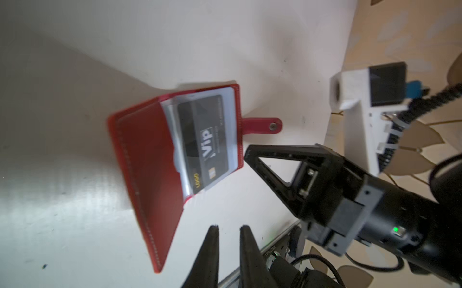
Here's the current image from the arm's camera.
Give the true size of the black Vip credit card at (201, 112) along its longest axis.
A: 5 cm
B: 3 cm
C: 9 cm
C: 9 cm
